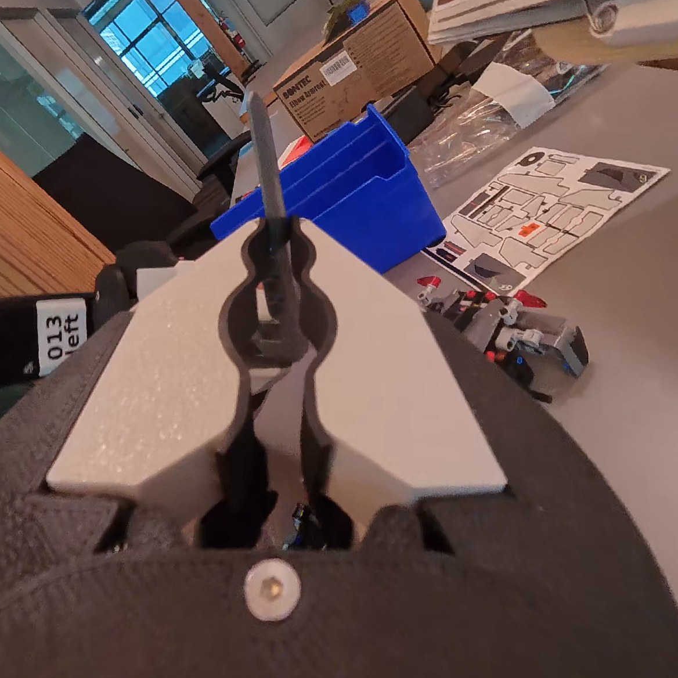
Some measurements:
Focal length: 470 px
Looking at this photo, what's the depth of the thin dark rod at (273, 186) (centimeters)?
Around 12.8 cm.
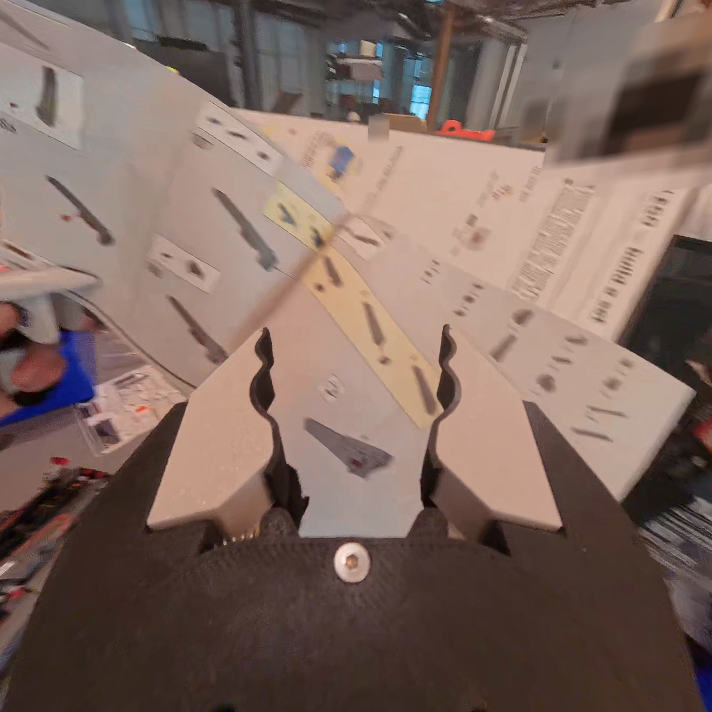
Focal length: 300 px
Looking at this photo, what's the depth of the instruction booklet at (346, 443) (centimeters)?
Around 20.4 cm.
